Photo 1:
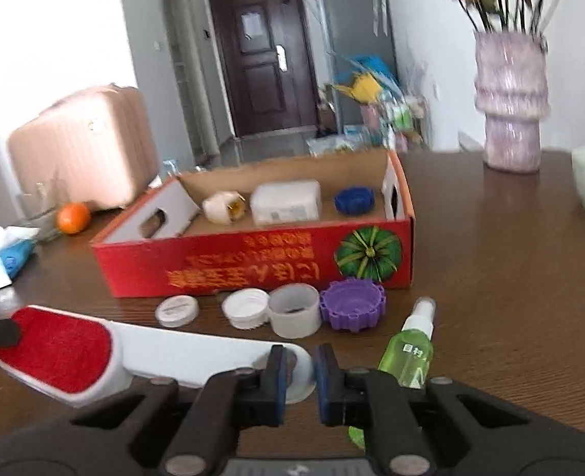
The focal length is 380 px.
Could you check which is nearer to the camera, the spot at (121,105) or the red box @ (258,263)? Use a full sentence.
Checking the spot at (121,105) against the red box @ (258,263), the one with less depth is the red box @ (258,263).
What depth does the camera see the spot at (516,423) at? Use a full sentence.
Looking through the camera, the spot at (516,423) is about 0.06 m away.
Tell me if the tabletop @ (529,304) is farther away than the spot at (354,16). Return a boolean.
False
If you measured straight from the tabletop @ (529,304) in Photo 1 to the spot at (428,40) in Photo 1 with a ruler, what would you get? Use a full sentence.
The vector from the tabletop @ (529,304) in Photo 1 to the spot at (428,40) in Photo 1 has a length of 1.88 m.
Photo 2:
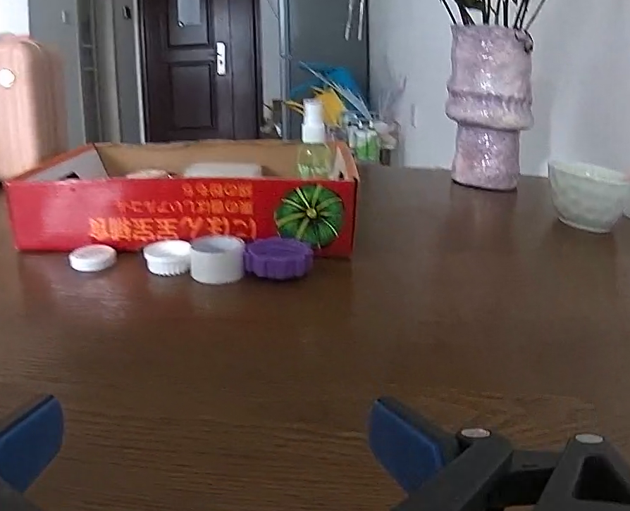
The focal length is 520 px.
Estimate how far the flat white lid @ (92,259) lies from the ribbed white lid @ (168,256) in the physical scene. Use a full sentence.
The Euclidean distance from the ribbed white lid @ (168,256) to the flat white lid @ (92,259) measures 0.07 m.
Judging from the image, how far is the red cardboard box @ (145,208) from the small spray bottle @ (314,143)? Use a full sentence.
The real-world distance between the red cardboard box @ (145,208) and the small spray bottle @ (314,143) is approximately 0.17 m.
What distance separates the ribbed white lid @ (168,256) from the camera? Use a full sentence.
From the lens, the ribbed white lid @ (168,256) is about 0.40 m away.
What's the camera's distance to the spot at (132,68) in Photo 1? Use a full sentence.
From the look of it, the spot at (132,68) in Photo 1 is 2.49 m from the camera.
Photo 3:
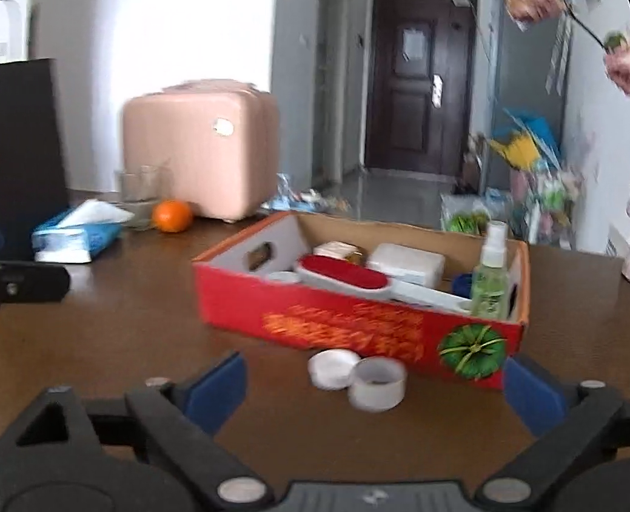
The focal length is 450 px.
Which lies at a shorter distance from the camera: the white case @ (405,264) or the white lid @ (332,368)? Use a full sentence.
Comparing the white case @ (405,264) and the white lid @ (332,368), the smaller distance from the camera belongs to the white lid.
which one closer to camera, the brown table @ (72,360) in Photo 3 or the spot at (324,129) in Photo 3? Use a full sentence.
Comparing the brown table @ (72,360) in Photo 3 and the spot at (324,129) in Photo 3, the smaller distance from the camera belongs to the brown table @ (72,360) in Photo 3.
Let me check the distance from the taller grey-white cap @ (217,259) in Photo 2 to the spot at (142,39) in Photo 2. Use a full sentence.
The straight-line distance between the taller grey-white cap @ (217,259) in Photo 2 and the spot at (142,39) in Photo 2 is 4.87 m.
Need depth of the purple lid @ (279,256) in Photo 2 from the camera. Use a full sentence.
The depth of the purple lid @ (279,256) in Photo 2 is 0.39 m.
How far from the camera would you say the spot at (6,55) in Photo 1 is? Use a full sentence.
Relative to the camera, the spot at (6,55) in Photo 1 sits at a depth of 2.40 m.
